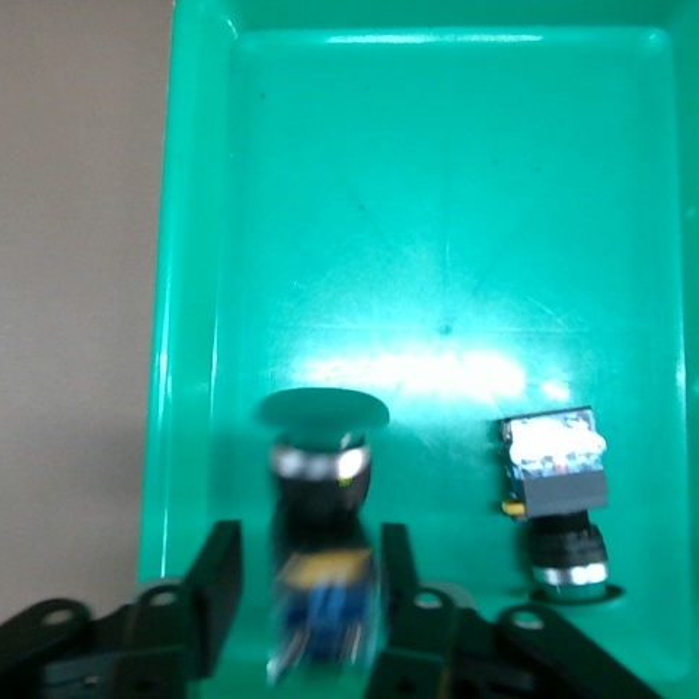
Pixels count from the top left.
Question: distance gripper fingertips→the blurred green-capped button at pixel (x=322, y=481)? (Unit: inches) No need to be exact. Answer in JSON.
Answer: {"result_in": 1}

